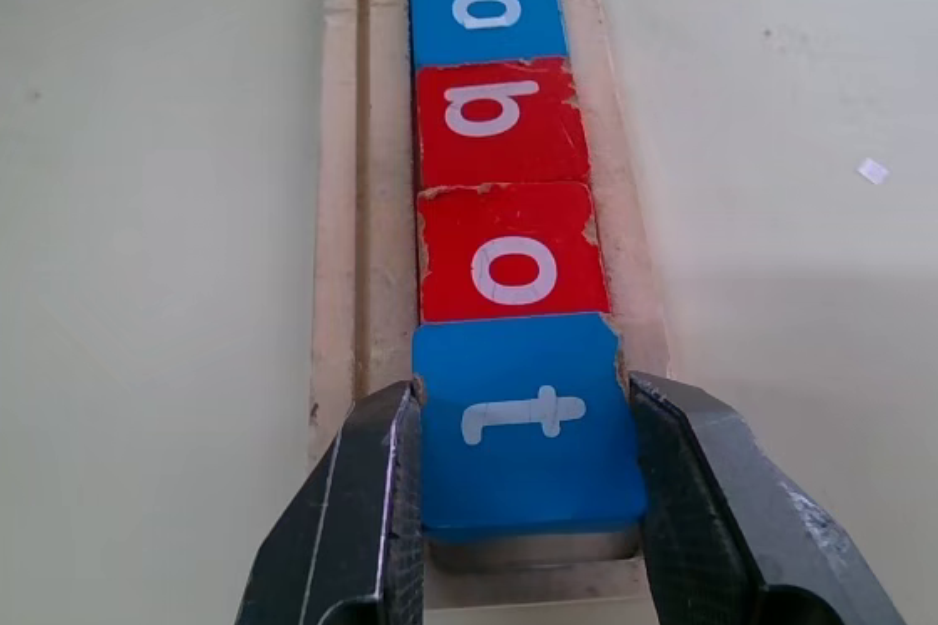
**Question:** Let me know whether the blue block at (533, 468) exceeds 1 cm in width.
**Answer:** yes

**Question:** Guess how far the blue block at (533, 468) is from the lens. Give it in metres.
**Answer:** About 0.088 m from the camera.

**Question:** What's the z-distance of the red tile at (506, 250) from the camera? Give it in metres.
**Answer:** Somewhere near 0.109 m.

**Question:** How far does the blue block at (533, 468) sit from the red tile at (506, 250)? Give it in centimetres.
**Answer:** Close to 3.9 cm.

